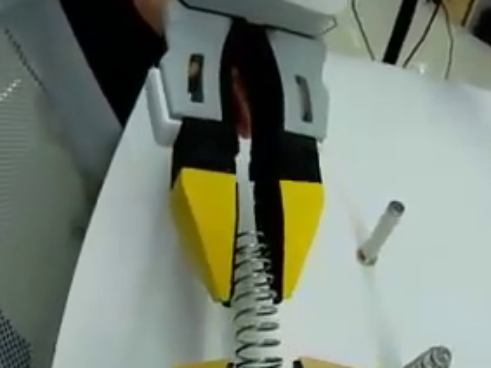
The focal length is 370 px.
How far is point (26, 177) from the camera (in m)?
0.233
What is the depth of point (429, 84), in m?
0.527
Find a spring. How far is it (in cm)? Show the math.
Location: (254, 295)
Edges: (231, 302), (272, 300)
Size in the image = sqrt((272 - 231)^2 + (302 - 300)^2) = 41 px
Physical size: about 1.5 cm
Depth = focal length * physical size / size in the image = 370 * 1.5 / 41 = 13.5 cm
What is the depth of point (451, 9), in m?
3.819
